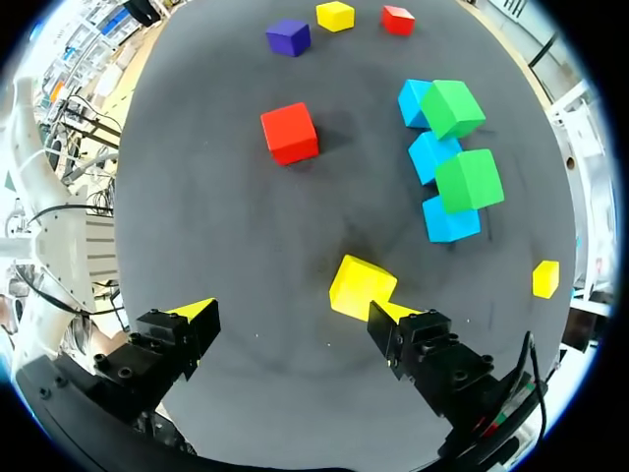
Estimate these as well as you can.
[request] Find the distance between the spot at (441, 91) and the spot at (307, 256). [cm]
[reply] 13.9 centimetres.
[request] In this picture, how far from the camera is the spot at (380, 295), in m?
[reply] 0.105 metres.
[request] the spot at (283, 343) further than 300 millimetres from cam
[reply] No.
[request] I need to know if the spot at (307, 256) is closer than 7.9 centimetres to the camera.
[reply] No.
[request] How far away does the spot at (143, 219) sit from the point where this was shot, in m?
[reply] 0.163 metres.
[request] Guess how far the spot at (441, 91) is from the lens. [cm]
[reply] 7.8 centimetres.
